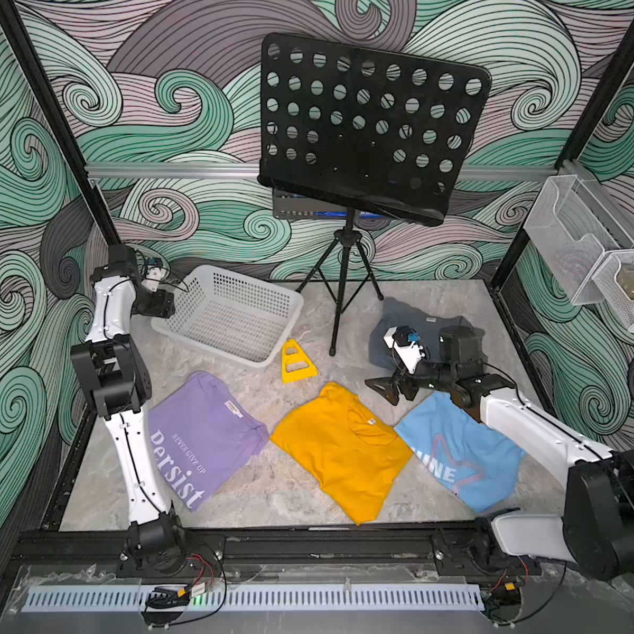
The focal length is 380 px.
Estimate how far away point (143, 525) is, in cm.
64.6
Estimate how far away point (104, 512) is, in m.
0.806
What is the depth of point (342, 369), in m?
1.037
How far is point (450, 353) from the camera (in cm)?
69.8
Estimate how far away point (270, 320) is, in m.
1.124
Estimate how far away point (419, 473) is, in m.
0.856
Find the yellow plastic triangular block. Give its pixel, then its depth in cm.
(297, 366), 102.6 cm
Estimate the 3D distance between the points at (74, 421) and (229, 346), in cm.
42.0
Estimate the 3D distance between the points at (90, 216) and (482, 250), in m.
1.149
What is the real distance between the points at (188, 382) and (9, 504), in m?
0.416
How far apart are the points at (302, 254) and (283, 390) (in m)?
0.443
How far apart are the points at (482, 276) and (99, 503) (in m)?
1.238
